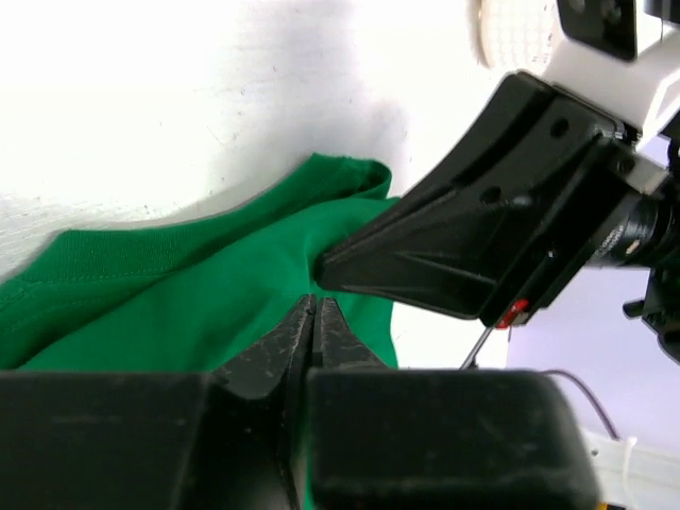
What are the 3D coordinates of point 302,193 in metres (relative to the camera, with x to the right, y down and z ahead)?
(-0.016, -0.036, 0.229)

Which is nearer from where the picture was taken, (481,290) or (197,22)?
(197,22)

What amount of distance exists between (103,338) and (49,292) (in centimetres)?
2.3

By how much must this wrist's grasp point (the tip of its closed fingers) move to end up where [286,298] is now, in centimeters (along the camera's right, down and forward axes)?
(-1.3, -0.1, 2.1)

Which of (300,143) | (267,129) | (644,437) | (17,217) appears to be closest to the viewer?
(17,217)

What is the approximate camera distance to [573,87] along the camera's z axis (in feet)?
0.575

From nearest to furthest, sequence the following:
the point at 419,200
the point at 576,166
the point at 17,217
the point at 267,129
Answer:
the point at 17,217
the point at 576,166
the point at 419,200
the point at 267,129

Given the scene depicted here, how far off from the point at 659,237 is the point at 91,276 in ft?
0.823

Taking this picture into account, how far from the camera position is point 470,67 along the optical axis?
40.9 centimetres

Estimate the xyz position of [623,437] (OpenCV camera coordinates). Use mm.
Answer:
(520, 318, 737)

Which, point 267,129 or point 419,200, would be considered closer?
point 419,200

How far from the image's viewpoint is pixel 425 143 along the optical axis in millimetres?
359

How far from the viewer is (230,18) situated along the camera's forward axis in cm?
17.9

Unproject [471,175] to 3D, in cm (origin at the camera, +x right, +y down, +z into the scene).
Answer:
(6.0, -3.6, 17.9)

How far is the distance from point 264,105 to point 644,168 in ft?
0.527

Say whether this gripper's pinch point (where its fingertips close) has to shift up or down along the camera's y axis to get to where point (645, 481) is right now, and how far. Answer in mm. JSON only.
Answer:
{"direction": "down", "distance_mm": 195}

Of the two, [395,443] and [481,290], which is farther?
[481,290]

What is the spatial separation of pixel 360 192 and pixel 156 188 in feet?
0.409

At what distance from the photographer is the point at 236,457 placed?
0.047 metres

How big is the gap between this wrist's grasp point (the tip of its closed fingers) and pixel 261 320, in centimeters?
2.8

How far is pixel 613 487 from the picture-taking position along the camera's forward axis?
0.403 meters

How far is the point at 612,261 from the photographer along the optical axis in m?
0.204

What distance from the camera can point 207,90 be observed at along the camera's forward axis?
0.579 feet

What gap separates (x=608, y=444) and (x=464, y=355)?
19.8cm

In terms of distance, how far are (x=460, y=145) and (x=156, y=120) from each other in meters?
0.127

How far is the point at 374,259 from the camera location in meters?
0.183

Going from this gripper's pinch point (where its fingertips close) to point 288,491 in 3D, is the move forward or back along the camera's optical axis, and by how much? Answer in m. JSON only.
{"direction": "back", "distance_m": 0.072}
